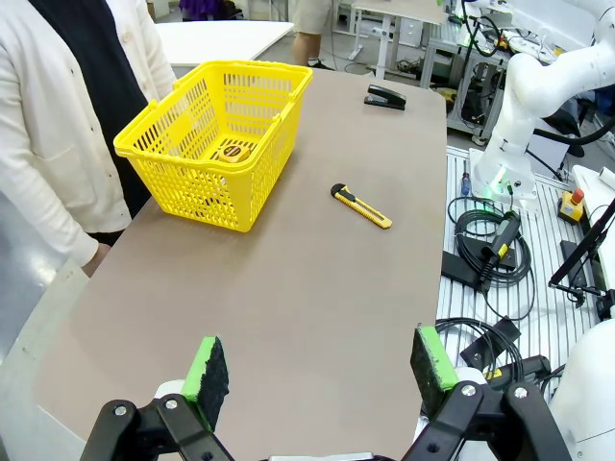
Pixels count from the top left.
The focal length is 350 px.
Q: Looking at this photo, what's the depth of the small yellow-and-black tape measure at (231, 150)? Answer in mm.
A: ~770mm
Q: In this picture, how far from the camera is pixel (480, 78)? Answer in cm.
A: ~248.0cm
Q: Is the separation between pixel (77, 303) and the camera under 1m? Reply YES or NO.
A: YES
